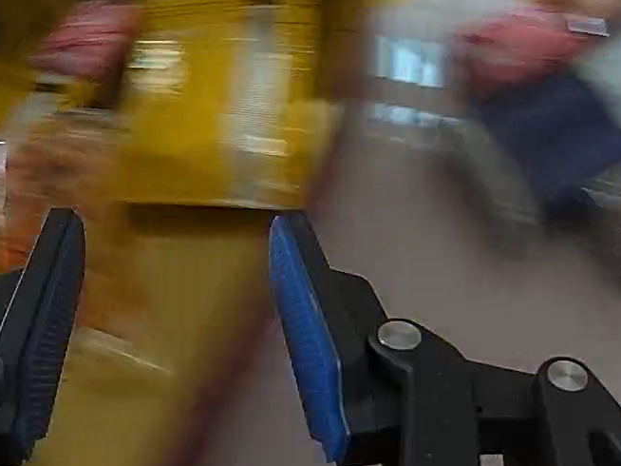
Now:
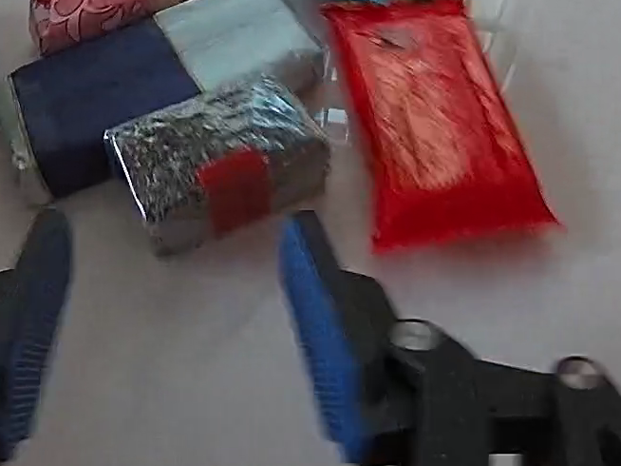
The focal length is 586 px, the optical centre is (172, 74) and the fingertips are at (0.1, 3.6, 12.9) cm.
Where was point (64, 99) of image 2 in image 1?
[538, 147]
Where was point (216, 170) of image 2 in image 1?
out of view
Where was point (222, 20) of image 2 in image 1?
out of view
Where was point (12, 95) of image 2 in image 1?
[488, 142]
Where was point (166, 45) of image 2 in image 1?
[590, 94]
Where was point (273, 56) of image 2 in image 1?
out of view
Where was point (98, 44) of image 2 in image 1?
[538, 89]
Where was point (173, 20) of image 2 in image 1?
[596, 72]
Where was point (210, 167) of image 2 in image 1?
out of view
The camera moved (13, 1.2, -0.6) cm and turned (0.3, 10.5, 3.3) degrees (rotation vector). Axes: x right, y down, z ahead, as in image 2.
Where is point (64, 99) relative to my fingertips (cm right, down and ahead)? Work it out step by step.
Same point in image 1: (538, 147)
Lens distortion: too large to triangulate
Estimated depth: about 19.9 cm
Right of the camera = (x - centre x) * depth / focal length = (64 - 172) * 19.9 / 586 = -3.7 cm
Down from the camera = (y - centre y) * depth / focal length = (99 - 74) * 19.9 / 586 = 0.8 cm
From the fingertips = (right, down, depth) - fingertips = (-3.7, 0.8, 19.9) - (0.1, 3.6, 12.9) = (-3.8, -2.8, 7.0) cm
Between the fingers? no
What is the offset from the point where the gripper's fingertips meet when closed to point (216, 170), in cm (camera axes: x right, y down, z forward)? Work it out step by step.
Same point in image 1: out of view, so can't triangulate
Estimated depth: about 16.1 cm
Right of the camera = (x - centre x) * depth / focal length = (216 - 172) * 16.1 / 586 = 1.2 cm
Down from the camera = (y - centre y) * depth / focal length = (170 - 74) * 16.1 / 586 = 2.6 cm
From the fingertips = (right, down, depth) - fingertips = (1.2, 2.6, 16.1) - (0.1, 3.6, 12.9) = (1.1, -1.0, 3.2) cm
Between the fingers? no
